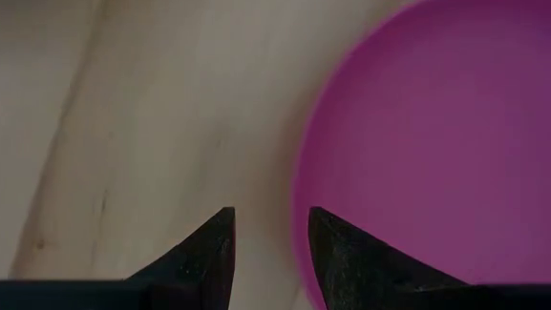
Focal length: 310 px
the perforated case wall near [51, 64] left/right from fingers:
not in view
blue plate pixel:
no blue plate in view
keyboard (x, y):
no keyboard visible
